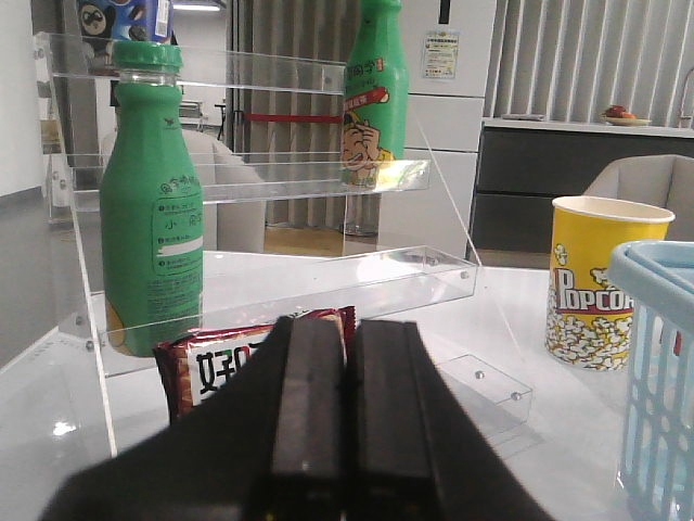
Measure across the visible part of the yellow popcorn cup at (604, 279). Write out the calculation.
Actual span ~ 19.9 cm
Edges: (594, 370), (614, 199)
Span in pixels = sqrt((614 - 594)**2 + (370 - 199)**2) = 172 px
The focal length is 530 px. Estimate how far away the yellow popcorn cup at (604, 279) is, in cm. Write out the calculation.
Distance = focal length * actual span / span in pixels = 530 * 19.9 / 172 = 61.3 cm
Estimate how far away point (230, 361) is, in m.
0.339
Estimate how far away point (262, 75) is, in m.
0.522
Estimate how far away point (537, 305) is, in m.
0.780
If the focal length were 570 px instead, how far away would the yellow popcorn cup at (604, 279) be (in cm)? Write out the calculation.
Distance = focal length * actual span / span in pixels = 570 * 19.9 / 172 = 65.9 cm
